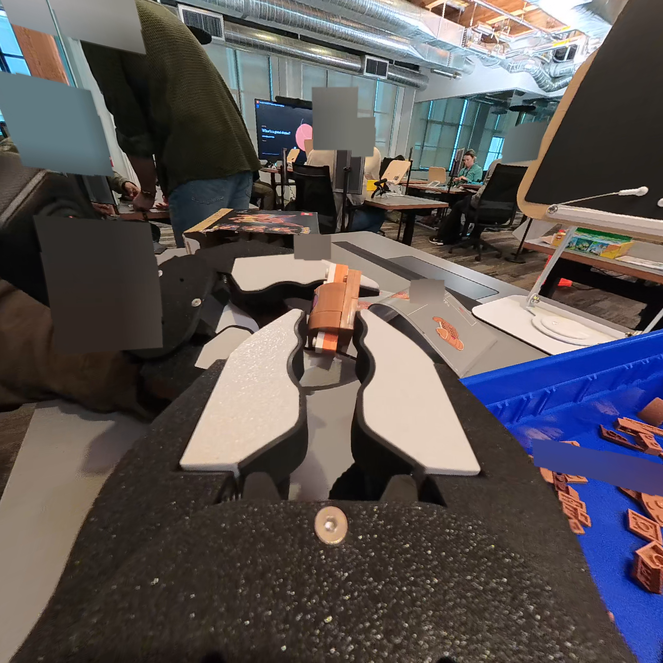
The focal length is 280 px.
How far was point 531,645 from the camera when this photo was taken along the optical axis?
3.8 centimetres

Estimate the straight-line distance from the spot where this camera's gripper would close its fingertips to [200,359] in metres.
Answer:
0.075

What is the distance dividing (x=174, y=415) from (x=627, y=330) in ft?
2.093

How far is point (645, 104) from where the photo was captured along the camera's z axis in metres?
0.356

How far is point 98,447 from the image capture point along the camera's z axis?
0.230 metres

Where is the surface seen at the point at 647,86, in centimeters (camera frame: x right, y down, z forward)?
(40.3, -31.2, 35.4)

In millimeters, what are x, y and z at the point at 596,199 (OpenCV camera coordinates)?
(374, -186, 391)

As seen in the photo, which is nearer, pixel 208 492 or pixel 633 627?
pixel 208 492

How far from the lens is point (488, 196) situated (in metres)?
3.289

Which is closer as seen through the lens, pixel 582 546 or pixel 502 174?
pixel 582 546

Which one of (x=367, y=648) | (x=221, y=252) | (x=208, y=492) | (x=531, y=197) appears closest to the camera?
(x=367, y=648)

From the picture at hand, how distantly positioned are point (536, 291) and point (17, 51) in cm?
617.6

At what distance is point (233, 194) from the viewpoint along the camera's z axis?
119.1 centimetres

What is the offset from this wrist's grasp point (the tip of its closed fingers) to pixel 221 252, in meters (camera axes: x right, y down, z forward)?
(-0.072, -0.044, 0.039)

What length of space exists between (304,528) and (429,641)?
0.023 metres

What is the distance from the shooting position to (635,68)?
1.195ft

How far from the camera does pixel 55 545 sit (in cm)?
17.3

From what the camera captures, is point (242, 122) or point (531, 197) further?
point (242, 122)

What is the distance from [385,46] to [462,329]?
6673 mm

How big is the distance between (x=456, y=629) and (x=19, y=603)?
24.2 centimetres

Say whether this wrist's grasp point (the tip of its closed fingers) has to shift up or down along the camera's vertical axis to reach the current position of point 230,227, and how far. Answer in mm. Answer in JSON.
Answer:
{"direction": "up", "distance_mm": 208}

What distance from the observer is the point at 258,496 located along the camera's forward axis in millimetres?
57

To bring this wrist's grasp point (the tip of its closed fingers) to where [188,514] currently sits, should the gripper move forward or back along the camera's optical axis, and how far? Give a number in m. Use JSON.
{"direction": "back", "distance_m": 0.090}

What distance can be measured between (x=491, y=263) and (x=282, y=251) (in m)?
3.992

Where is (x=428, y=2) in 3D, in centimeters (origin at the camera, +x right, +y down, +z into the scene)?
(149.7, -506.1, 428.4)

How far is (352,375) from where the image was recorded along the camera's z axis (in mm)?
141

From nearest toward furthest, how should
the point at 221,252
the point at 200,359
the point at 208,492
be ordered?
the point at 208,492 < the point at 200,359 < the point at 221,252
